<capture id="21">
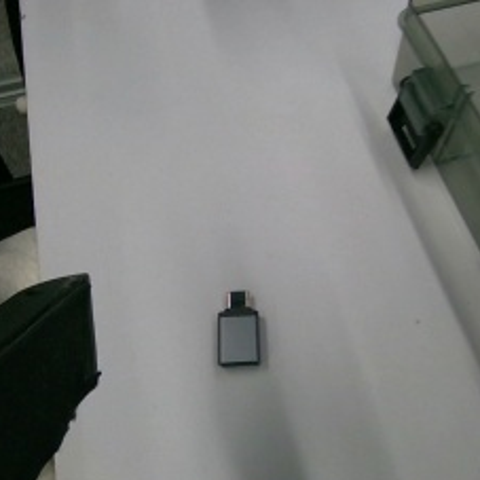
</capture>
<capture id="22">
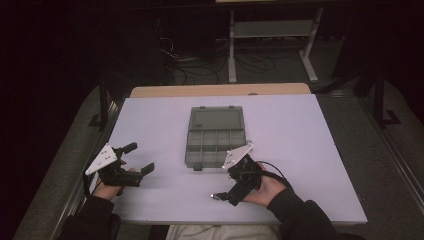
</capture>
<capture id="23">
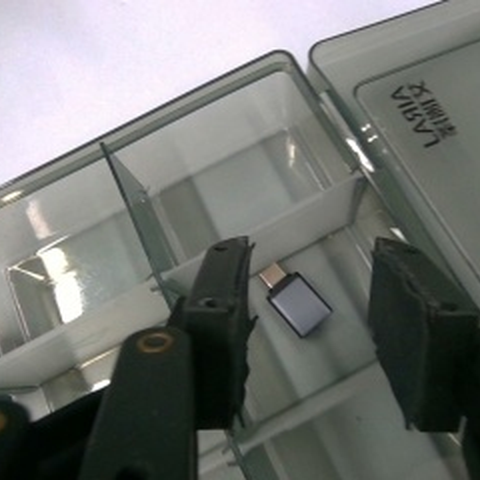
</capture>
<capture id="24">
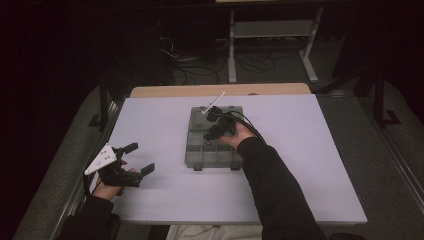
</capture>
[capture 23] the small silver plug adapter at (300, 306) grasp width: 1.5 centimeters
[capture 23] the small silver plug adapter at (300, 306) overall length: 2.6 centimeters
